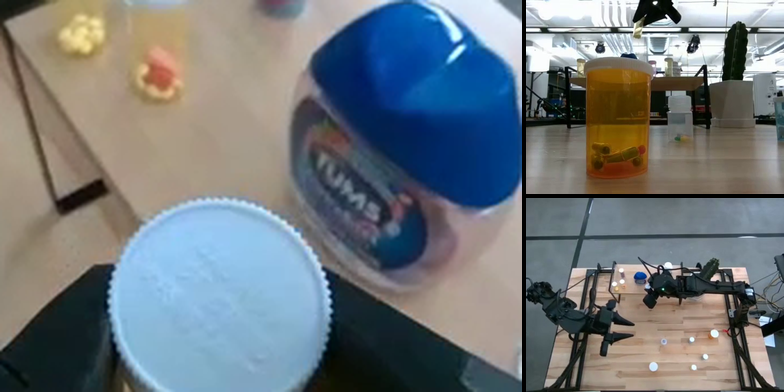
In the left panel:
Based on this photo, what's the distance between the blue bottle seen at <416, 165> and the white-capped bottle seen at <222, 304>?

About 5.1 inches.

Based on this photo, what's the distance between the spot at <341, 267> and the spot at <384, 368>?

About 7.7 inches.

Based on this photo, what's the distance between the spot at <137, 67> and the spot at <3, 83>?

About 8.9 inches.

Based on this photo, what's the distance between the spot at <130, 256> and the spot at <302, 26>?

About 10.3 inches.

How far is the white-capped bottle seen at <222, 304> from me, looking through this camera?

About 3.5 inches.

